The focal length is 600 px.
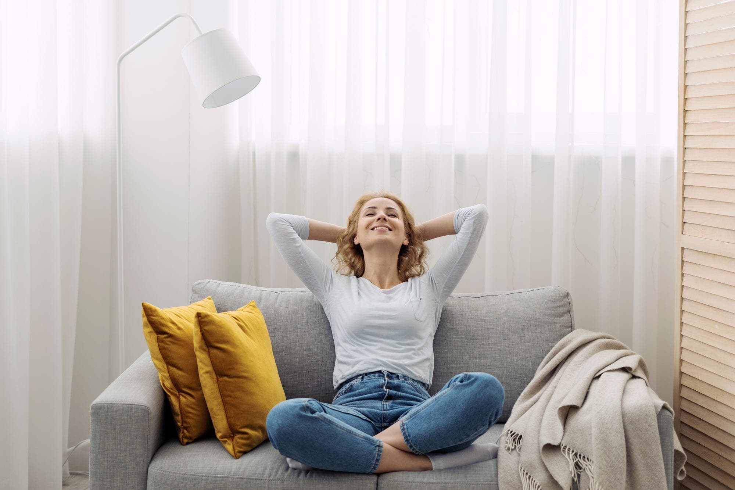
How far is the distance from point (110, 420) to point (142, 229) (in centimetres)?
101

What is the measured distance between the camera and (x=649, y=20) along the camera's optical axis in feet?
7.77

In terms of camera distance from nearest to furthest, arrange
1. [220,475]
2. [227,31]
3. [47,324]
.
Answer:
[220,475]
[227,31]
[47,324]

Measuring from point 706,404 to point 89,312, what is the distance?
2.25 meters

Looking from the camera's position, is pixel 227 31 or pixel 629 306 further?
pixel 629 306

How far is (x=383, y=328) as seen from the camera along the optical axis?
1861 mm

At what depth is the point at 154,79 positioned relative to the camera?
2334 millimetres

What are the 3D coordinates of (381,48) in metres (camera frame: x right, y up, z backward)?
(0.06, 0.80, -2.42)

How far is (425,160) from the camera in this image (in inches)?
95.8

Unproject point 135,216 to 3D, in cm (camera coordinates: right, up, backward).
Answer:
(-91, 11, -235)

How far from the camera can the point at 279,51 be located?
2455mm

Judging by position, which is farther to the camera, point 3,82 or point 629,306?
point 629,306

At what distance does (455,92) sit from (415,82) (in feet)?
0.54

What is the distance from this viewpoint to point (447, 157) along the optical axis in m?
2.43

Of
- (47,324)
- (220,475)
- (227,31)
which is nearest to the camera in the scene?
(220,475)

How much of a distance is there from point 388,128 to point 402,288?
77 cm

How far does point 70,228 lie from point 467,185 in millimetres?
1542

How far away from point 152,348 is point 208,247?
94cm

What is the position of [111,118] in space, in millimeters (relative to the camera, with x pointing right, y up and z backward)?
(-1000, 496, -2338)

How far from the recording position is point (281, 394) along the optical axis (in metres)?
1.74

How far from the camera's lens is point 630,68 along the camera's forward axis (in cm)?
238

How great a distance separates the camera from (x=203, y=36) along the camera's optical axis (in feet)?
5.84

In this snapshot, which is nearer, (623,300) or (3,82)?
(3,82)
